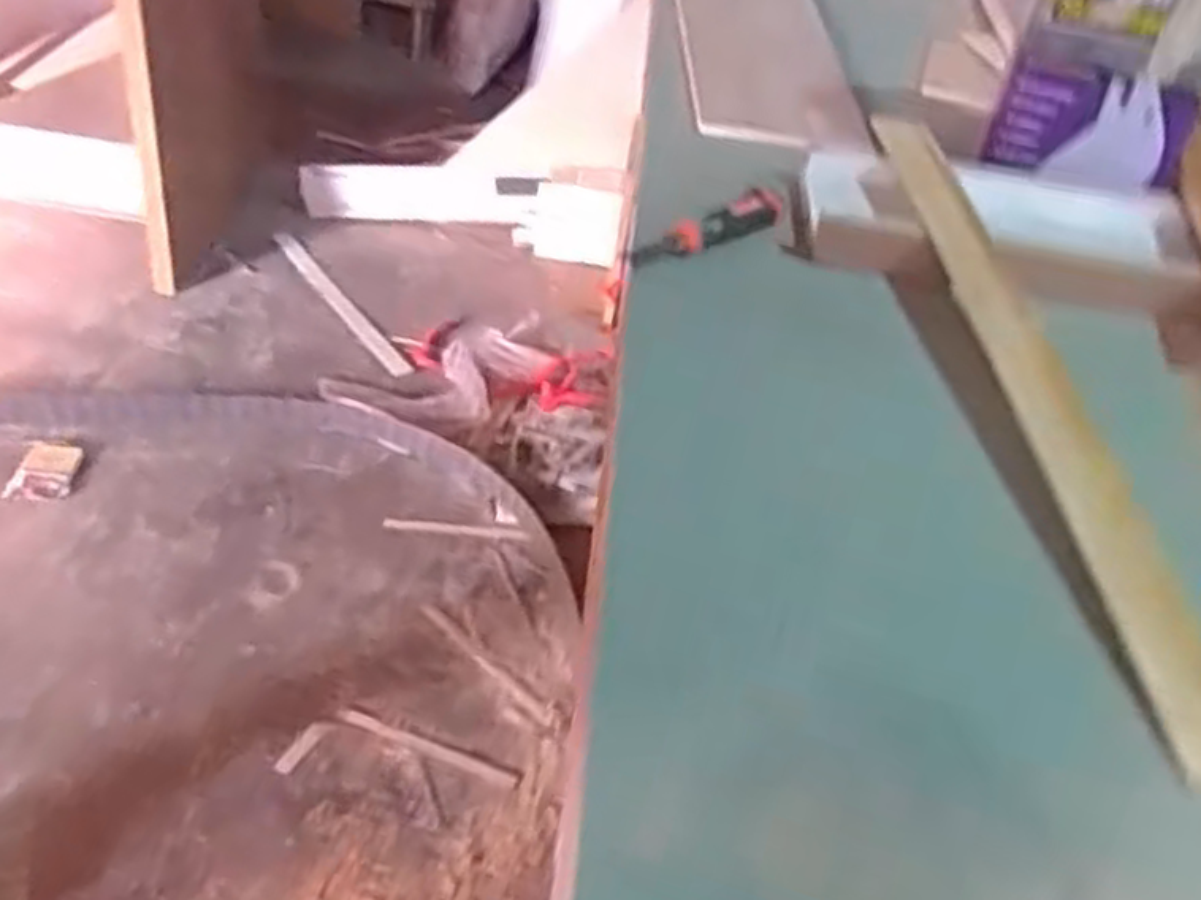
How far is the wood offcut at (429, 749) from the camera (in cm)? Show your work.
Edge pixels: (340, 710), (517, 785)
Real size across the line of sight ≈ 24.2 cm
Size in the image = sqrt((517 - 340)^2 + (785 - 710)^2) = 192 px
Focal length ≈ 1140 px
Depth = focal length * real size / size in the image = 1140 * 24.2 / 192 = 143.7 cm
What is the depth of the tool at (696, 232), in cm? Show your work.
Edge pixels: (629, 258), (782, 201)
Real size across the line of sight ≈ 12.9 cm
Size in the image = sqrt((782 - 629)^2 + (258 - 201)^2) = 163 px
Depth = focal length * real size / size in the image = 1140 * 12.9 / 163 = 90.2 cm
